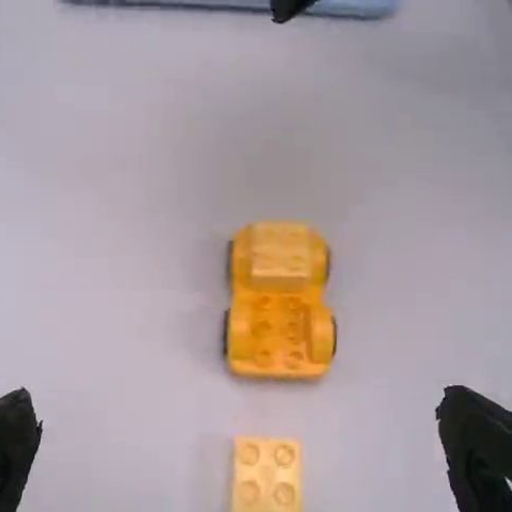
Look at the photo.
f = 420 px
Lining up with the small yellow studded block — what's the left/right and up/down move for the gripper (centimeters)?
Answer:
Right by 1.4 cm, down by 9.9 cm
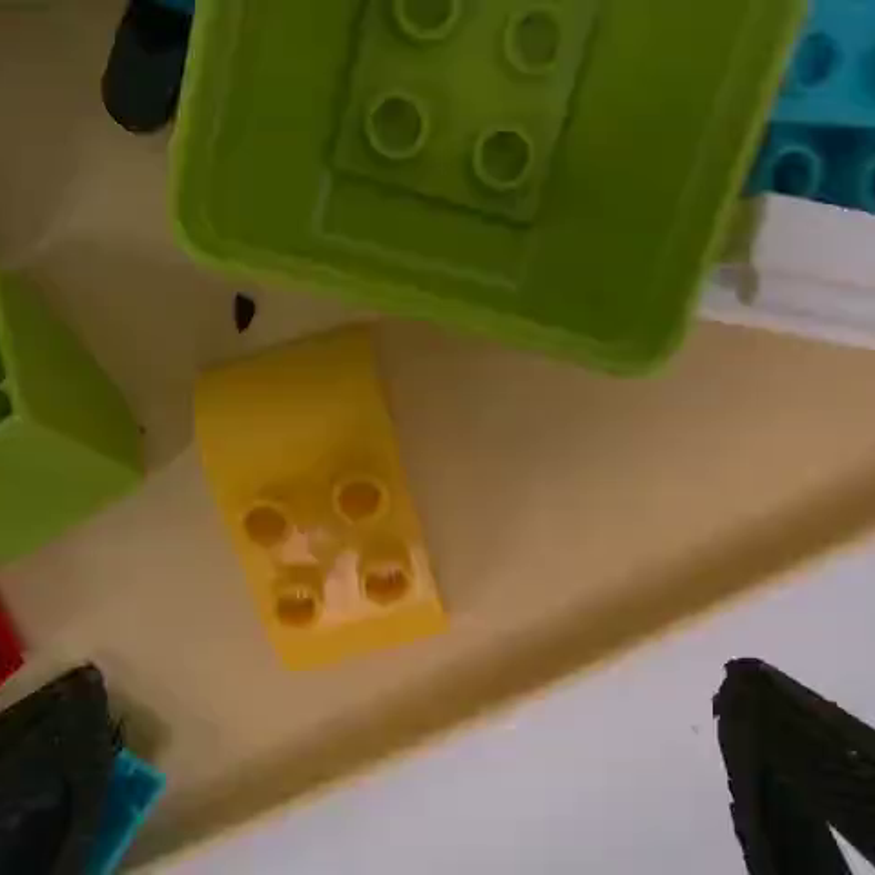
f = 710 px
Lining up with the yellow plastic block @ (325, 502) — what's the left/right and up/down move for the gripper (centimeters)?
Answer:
Left by 1.6 cm, up by 1.0 cm
